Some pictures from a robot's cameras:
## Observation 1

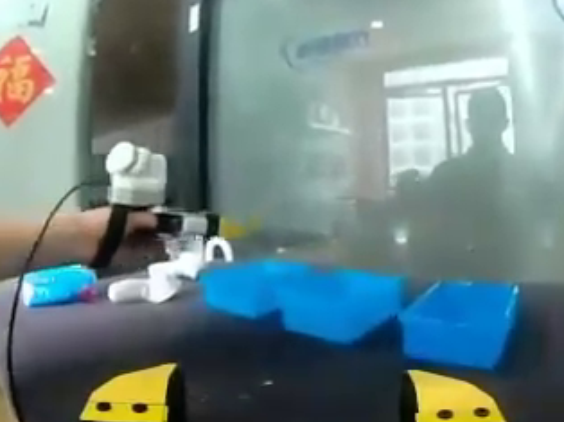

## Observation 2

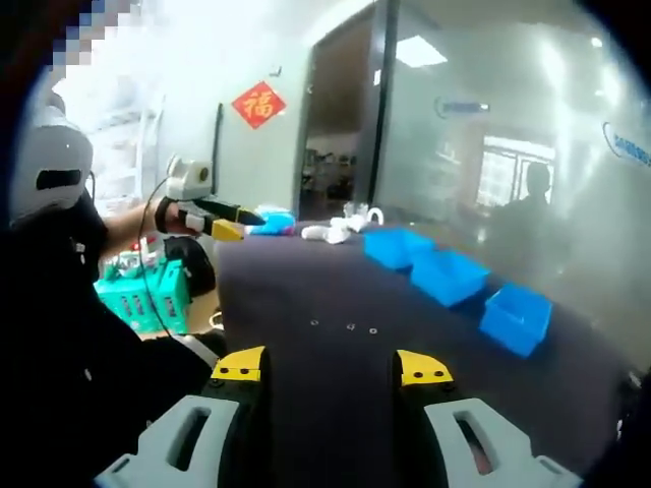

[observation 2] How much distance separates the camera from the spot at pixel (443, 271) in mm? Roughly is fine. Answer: 473
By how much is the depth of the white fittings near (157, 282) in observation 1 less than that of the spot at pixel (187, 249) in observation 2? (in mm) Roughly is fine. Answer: 708
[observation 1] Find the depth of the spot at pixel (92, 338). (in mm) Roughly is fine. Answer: 451
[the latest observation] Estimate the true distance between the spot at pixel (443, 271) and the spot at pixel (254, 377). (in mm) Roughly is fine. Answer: 495
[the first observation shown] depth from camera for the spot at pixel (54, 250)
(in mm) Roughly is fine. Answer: 373
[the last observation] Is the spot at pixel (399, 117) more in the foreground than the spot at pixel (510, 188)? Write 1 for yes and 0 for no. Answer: 0
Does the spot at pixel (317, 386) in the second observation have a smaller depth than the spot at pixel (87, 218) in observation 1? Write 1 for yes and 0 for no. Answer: 1
